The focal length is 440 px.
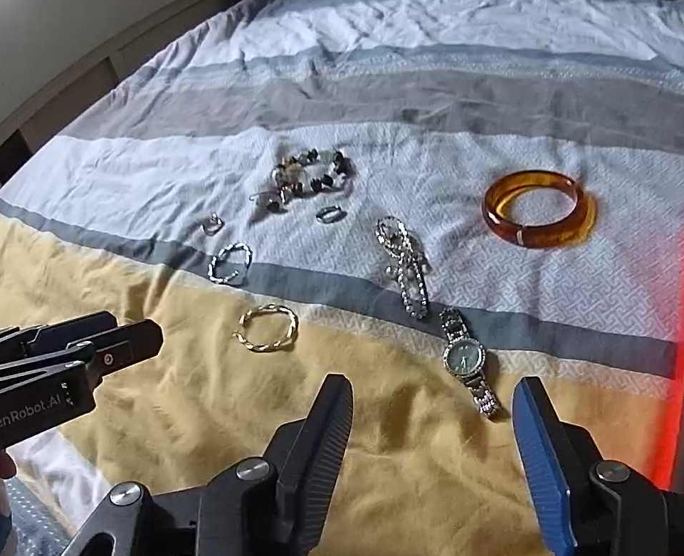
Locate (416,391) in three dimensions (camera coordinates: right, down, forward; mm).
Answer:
(38, 60, 225)

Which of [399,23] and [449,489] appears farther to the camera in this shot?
[399,23]

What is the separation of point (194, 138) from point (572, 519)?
569mm

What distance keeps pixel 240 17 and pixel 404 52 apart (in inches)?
29.19

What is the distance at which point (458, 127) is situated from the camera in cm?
37.4

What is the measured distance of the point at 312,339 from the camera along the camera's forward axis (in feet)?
0.868

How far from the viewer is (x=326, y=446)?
0.097 m

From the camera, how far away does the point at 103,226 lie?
1.479 ft

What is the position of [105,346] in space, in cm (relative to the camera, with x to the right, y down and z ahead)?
(-11.1, 3.1, 18.1)

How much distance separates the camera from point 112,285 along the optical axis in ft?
1.210

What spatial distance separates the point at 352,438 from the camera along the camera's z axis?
21.6 centimetres

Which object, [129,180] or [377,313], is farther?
[129,180]

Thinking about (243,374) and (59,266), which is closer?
(243,374)

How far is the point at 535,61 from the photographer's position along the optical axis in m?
0.452

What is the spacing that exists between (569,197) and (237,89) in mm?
529

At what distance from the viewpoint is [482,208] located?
11.82 inches

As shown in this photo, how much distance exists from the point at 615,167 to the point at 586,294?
13.2 cm

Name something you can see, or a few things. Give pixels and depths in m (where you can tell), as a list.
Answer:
- gold twisted bangle [268,329]
- wristwatch [466,359]: 0.228 m
- amber bangle [539,217]
